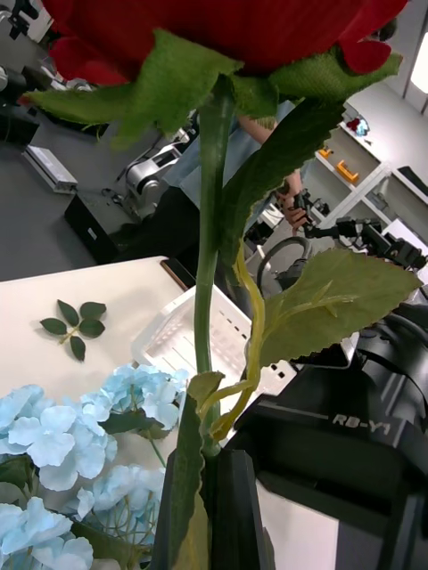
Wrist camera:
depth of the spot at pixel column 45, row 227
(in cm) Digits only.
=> 202
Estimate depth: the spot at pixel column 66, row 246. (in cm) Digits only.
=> 204
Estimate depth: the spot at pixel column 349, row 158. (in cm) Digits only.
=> 468
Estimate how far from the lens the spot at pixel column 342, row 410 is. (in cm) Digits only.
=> 21
